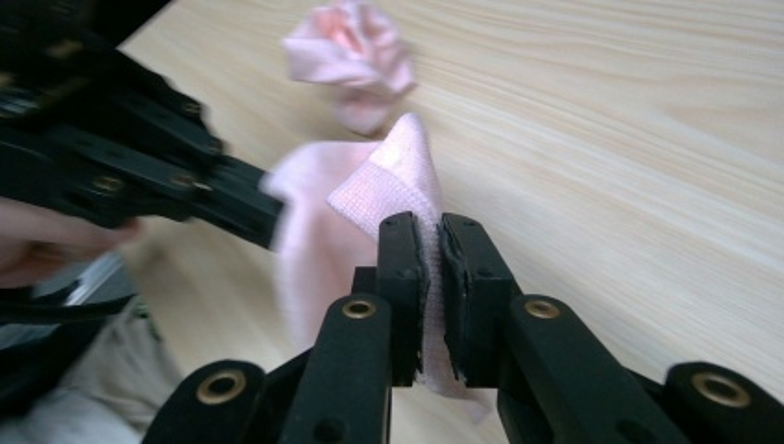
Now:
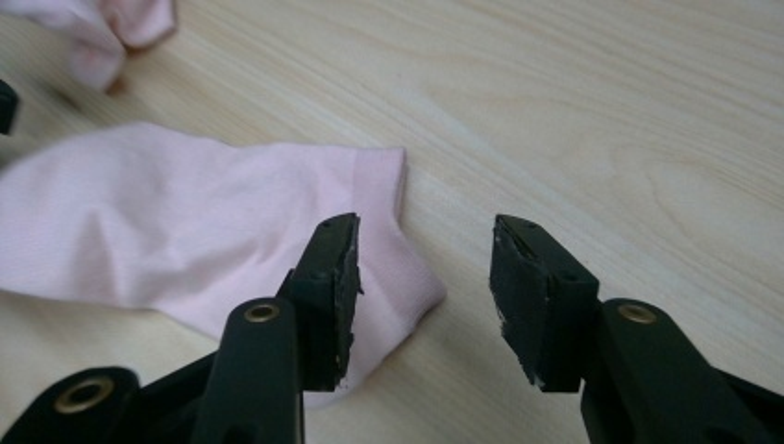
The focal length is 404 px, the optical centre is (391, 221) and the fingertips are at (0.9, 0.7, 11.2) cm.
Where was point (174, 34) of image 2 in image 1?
[415, 87]
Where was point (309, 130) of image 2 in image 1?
[555, 153]
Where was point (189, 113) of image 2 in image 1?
[439, 147]
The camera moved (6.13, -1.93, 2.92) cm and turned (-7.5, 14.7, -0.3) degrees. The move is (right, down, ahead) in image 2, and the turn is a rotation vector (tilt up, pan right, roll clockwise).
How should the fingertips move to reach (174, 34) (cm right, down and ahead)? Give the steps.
Match in image 1: (415, 87)
Lens distortion: small
With the camera's turn undone = (415, 87) rotated by (7.5, -14.7, 0.3) degrees = (309, 22)
Disparity in x = 309 - 174 = 135 px
Pixels from centre = 309 - 391 = -82 px
Depth = (focal length * move right - pixels from centre * move ahead) / disparity = (404 * 6.13 - (-82) * 2.92) / 135 = (2476.52 - (-239.44)) / 135 = 2715.96 / 135 = 20.1 cm
Right of the camera = (x - centre x) * depth / focal length = (174 - 391) * 20.1 / 404 = -10.8 cm
Down from the camera = (y - centre y) * depth / focal length = (34 - 221) * 20.1 / 404 = -9.3 cm
From the fingertips = (right, down, depth) - fingertips = (-10.8, -9.3, 20.1) - (0.9, 0.7, 11.2) = (-11.7, -10.0, 8.9) cm
Would the fingertips close on that exact spot? no
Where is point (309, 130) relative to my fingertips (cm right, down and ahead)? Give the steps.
Match in image 1: (555, 153)
Lens distortion: small
With the camera's turn undone = (555, 153) rotated by (7.5, -14.7, 0.3) degrees = (447, 104)
Disparity in x = 447 - 309 = 138 px
Pixels from centre = 447 - 391 = 56 px
Depth = (focal length * move right - pixels from centre * move ahead) / disparity = (404 * 6.13 - 56 * 2.92) / 138 = (2476.52 - 163.52) / 138 = 2313 / 138 = 16.8 cm
Right of the camera = (x - centre x) * depth / focal length = (309 - 391) * 16.8 / 404 = -3.4 cm
Down from the camera = (y - centre y) * depth / focal length = (130 - 221) * 16.8 / 404 = -3.8 cm
From the fingertips = (right, down, depth) - fingertips = (-3.4, -3.8, 16.8) - (0.9, 0.7, 11.2) = (-4.3, -4.5, 5.6) cm
Would the fingertips close on that exact spot? no
